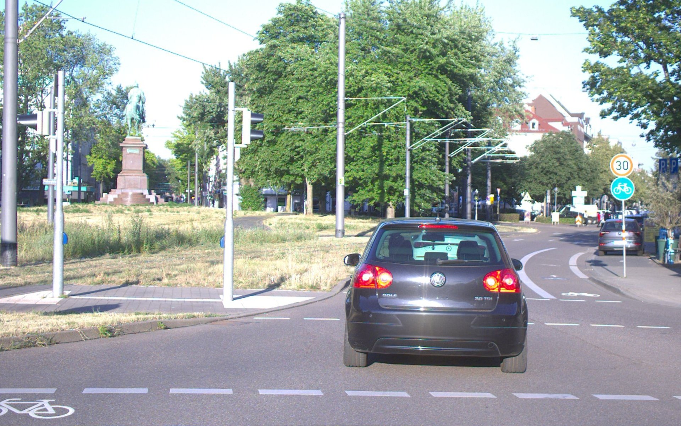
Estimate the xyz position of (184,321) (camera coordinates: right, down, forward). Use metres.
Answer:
(-1.95, 1.42, 15.40)

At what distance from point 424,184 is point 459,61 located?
8.42 meters

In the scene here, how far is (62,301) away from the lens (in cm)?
1815

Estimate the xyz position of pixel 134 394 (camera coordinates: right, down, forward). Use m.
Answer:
(-1.59, 1.45, 9.50)

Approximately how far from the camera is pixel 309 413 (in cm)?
888

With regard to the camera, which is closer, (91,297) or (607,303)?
(91,297)

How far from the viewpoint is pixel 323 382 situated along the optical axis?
10.5 metres

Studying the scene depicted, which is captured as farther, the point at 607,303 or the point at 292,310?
the point at 607,303

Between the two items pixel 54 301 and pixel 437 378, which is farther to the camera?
pixel 54 301

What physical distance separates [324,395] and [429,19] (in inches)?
2654

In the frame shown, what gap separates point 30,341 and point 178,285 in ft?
31.2

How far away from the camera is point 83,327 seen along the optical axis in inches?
547

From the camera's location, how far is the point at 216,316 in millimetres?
16367

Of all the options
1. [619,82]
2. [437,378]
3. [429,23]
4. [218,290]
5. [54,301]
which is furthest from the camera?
[429,23]

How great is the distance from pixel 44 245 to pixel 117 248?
2.37 meters

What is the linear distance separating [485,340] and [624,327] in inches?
299

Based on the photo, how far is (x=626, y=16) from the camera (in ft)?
143

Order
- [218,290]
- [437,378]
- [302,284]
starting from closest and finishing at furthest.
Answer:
[437,378] → [218,290] → [302,284]

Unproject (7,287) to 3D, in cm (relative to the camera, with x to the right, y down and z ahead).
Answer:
(-570, 135, 2096)

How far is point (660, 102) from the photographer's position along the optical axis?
40.0m

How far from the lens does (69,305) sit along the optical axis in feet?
57.7

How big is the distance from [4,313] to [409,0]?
210 feet

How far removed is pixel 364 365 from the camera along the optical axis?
36.3 feet
